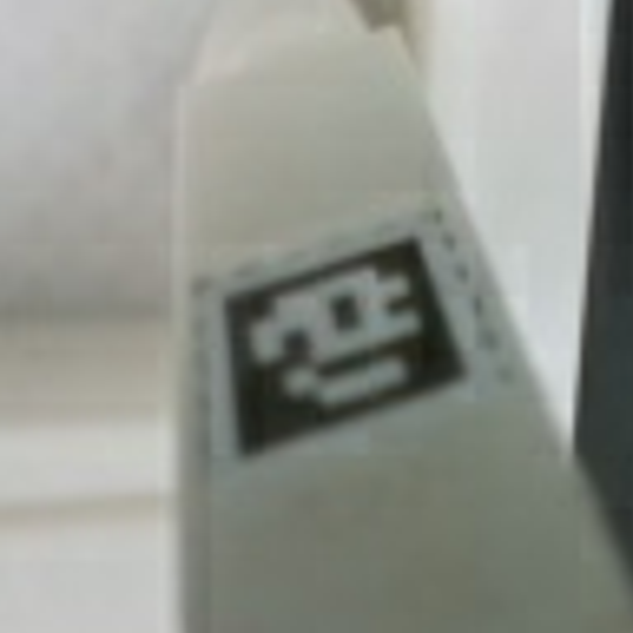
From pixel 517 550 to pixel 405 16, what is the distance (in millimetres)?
106

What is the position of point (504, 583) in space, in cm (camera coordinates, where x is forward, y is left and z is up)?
(7.3, -1.3, -1.1)

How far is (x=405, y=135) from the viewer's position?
121 millimetres

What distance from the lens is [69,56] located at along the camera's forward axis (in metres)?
0.17

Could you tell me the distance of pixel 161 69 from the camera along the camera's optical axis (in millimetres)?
175

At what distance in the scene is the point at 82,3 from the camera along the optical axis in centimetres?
17.2

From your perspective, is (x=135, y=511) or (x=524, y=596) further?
(x=135, y=511)

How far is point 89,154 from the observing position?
0.580ft

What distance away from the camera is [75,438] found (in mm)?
163

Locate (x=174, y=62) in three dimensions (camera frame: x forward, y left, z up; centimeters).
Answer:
(17.5, 2.3, 2.4)

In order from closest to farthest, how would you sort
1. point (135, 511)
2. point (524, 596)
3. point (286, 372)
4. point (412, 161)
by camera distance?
point (524, 596)
point (286, 372)
point (412, 161)
point (135, 511)

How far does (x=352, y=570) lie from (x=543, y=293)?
96 mm

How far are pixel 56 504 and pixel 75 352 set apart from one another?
0.060 feet

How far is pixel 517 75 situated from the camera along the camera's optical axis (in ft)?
0.51

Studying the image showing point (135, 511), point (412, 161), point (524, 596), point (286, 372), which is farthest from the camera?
point (135, 511)

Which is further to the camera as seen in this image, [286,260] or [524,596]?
[286,260]

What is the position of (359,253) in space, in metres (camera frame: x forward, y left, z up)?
(0.104, -0.004, 0.004)

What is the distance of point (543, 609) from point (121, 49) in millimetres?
119

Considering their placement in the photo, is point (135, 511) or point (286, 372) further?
point (135, 511)

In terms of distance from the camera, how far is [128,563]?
0.541 ft

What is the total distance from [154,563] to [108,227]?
3.5 cm

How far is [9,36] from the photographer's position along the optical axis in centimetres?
17.2

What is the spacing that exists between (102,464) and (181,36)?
42 millimetres
